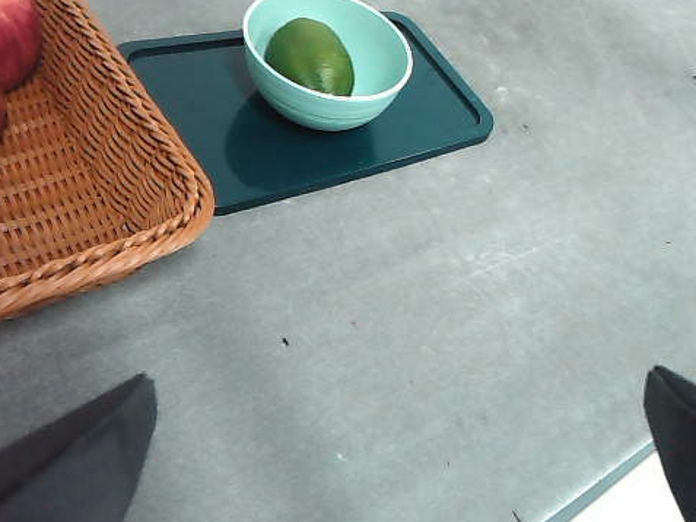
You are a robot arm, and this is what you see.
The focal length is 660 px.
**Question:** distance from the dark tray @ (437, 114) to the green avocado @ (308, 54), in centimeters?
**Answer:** 12.8

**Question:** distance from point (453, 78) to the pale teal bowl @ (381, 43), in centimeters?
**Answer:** 9.5

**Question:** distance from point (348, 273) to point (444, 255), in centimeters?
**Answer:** 7.2

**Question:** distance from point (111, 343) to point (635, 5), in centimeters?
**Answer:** 68.0

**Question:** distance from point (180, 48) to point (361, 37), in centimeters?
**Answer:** 13.6

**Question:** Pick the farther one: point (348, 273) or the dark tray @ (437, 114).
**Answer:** dark tray @ (437, 114)

